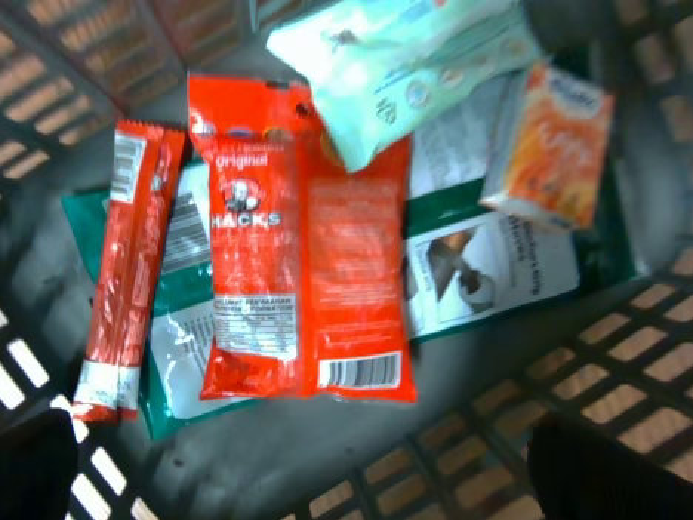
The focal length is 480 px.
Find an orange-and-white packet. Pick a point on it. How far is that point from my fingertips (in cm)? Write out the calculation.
Where the fingertips would meet: at (294, 437), depth ≈ 9.5 cm
Orange-and-white packet: at (150, 145), depth ≈ 23.9 cm
Forward = object depth − fingertip depth = 23.9 − 9.5 = 14.4 cm
Right of the fingertips ≈ -7.3 cm
Down from the fingertips ≈ -9.4 cm
Straight-line distance = √(forward² + right² + down²) = √(14.4² + (-7.3)² + (-9.4)²) = 18.7 cm
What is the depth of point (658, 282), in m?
0.275
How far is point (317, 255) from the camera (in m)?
0.230
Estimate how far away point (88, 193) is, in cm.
25.1
